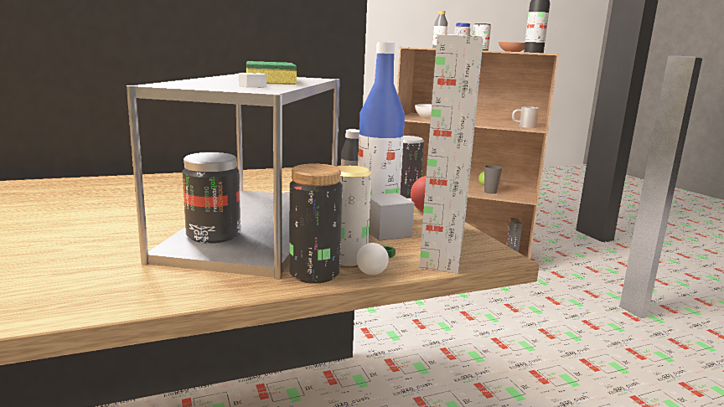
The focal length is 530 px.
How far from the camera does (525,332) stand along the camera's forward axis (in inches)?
70.28

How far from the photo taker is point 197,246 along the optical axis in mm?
747

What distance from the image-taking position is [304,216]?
64.9 cm

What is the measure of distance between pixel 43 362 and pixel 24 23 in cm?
76.9

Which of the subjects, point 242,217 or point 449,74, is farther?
point 242,217

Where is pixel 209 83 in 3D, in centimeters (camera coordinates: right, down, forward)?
(-21.3, -16.8, 74.1)

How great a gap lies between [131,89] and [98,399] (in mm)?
1014

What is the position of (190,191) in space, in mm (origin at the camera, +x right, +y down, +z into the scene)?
(-237, -17, 738)

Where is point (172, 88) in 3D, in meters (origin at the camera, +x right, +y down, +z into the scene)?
(-0.230, -0.139, 0.645)

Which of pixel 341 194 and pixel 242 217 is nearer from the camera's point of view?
pixel 341 194

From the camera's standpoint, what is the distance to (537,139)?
2384 mm

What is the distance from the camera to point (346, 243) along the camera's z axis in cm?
71.8

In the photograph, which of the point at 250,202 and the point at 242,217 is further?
the point at 250,202

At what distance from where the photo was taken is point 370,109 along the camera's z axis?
869 mm

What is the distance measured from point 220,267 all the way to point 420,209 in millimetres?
412

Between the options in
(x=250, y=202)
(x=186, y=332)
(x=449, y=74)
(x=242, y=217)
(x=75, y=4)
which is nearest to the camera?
(x=186, y=332)

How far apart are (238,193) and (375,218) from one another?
216 mm

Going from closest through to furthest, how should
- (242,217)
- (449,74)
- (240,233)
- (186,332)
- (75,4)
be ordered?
(186,332) → (449,74) → (240,233) → (242,217) → (75,4)

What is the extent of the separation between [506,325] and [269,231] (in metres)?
1.250

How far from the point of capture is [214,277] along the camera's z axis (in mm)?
685

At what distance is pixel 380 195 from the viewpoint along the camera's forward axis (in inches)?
34.38

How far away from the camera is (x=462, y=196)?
27.41 inches

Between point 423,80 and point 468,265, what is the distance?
6.049 ft
